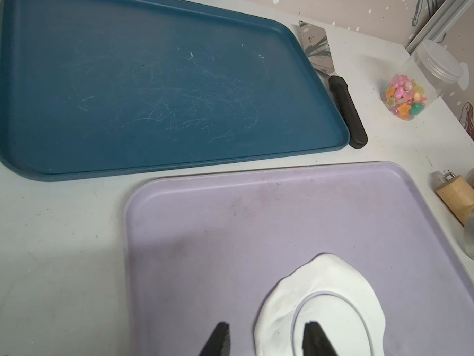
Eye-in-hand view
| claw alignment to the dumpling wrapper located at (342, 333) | Right by 3 in, down by 4 in. |
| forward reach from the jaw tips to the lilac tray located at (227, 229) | 5 in. |
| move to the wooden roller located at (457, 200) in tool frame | Right by 11 in, down by 3 in, forward by 10 in. |
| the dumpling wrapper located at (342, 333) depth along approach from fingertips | 3 in. |
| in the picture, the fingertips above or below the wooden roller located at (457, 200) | Below. |
